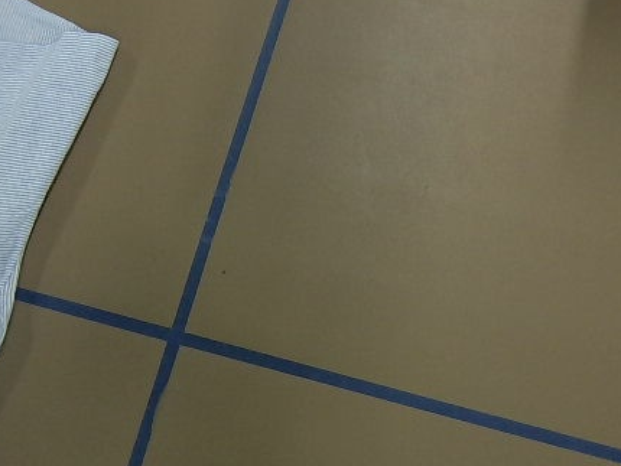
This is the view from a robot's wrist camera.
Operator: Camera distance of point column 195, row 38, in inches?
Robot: The camera is separated from point column 195, row 38 by 22.1in.
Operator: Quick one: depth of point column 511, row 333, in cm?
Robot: From the viewpoint of this photo, point column 511, row 333 is 50.4cm away.
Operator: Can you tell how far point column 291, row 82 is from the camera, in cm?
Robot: From where the picture was taken, point column 291, row 82 is about 55.1cm away.
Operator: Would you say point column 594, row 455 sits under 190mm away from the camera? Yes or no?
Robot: No
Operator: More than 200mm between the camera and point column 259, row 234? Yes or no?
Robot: Yes
